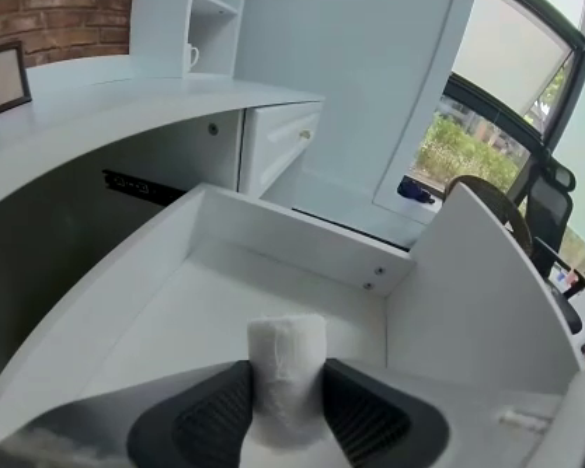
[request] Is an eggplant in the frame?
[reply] no
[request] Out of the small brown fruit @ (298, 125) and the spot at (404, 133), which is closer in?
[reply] small brown fruit not visible
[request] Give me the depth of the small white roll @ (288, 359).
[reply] 8.5 centimeters
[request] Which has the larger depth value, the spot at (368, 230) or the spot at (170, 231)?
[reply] the spot at (368, 230)
